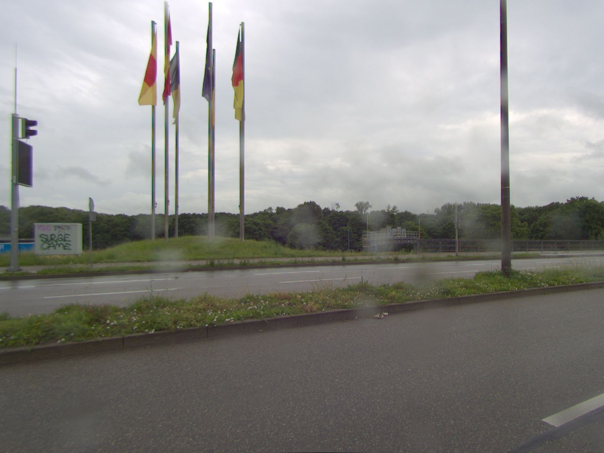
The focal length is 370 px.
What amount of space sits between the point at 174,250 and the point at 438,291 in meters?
18.7

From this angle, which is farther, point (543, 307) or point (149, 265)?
point (149, 265)

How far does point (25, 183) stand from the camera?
16.4 metres

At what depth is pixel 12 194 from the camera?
51.7 ft

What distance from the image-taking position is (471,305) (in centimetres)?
696

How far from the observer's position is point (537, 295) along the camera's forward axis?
7.84 m

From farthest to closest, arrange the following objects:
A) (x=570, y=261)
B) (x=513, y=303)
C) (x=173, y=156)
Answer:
1. (x=173, y=156)
2. (x=570, y=261)
3. (x=513, y=303)

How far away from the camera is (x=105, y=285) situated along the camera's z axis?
436 inches

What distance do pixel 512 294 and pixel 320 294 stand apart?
15.0ft

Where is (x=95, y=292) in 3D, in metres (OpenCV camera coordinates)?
(-4.83, 1.50, 9.04)

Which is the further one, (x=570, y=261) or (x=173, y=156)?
(x=173, y=156)

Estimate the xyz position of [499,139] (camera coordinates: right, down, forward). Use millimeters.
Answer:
(5139, -2184, 9373)

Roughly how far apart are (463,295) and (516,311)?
1.17 metres

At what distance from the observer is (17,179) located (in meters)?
15.7

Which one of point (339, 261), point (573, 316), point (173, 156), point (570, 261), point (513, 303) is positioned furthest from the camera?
point (173, 156)

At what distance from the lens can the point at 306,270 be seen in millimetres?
14483

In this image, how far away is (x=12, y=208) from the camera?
15.8 metres

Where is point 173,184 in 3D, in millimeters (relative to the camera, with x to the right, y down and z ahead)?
(-12436, -3889, 37037)

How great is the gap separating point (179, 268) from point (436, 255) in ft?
51.7

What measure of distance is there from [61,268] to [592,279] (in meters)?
18.8

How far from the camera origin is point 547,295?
312 inches

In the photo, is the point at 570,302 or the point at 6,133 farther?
the point at 6,133

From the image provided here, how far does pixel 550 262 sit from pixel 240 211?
85.9ft
